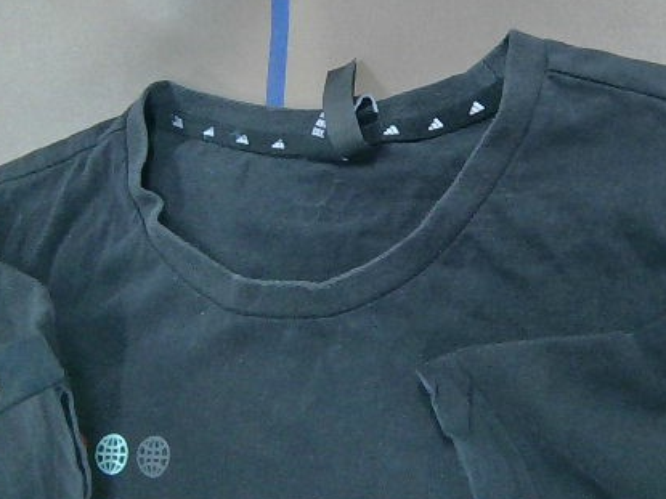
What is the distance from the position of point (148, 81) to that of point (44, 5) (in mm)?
104

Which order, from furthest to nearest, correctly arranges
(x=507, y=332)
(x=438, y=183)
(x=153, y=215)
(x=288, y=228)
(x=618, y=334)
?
(x=153, y=215), (x=288, y=228), (x=438, y=183), (x=507, y=332), (x=618, y=334)

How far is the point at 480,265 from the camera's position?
294 millimetres

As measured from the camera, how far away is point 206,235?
35.6 cm

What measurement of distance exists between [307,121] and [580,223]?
0.445 feet

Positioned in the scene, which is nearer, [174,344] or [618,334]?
[618,334]

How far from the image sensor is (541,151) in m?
0.294

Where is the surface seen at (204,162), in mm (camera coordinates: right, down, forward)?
(-62, -42, 366)

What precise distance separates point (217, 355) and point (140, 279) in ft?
0.191

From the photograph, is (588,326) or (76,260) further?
(76,260)

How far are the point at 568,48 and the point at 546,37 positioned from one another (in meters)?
0.019

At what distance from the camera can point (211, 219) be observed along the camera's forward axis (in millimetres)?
356

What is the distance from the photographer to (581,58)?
29.4cm

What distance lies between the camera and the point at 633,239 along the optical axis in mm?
272

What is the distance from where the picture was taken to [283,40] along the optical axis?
1.214 feet

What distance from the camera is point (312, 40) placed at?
0.363 m

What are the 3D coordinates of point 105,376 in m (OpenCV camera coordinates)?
(-0.106, 0.059, 0.358)

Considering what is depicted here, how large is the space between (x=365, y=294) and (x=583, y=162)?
0.339ft

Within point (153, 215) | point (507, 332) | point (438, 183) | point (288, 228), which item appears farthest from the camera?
point (153, 215)

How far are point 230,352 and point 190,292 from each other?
36 mm

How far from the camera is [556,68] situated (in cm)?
29.6

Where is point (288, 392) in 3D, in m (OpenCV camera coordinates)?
(-0.019, 0.060, 0.317)
